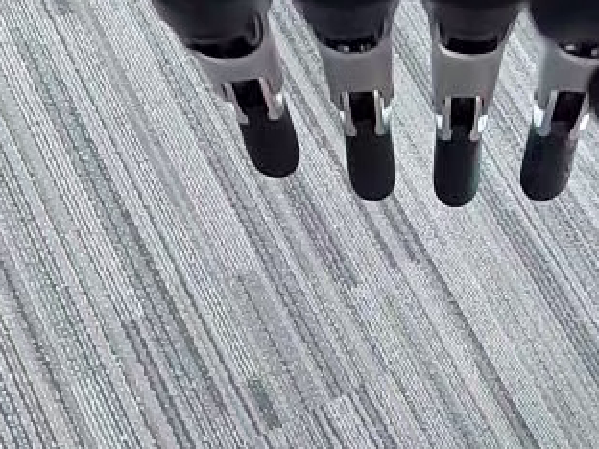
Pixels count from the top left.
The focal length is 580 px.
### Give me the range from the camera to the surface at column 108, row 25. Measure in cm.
65.0 centimetres.

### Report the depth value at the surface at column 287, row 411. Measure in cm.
50.3 centimetres.

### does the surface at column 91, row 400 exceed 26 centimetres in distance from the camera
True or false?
True.

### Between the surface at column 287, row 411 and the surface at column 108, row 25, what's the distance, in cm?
41.2 centimetres.

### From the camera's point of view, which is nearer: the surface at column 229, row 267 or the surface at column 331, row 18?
The surface at column 331, row 18.

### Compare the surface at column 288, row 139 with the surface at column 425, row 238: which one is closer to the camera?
The surface at column 288, row 139.

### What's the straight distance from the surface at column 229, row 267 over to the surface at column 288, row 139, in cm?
39.2 centimetres.

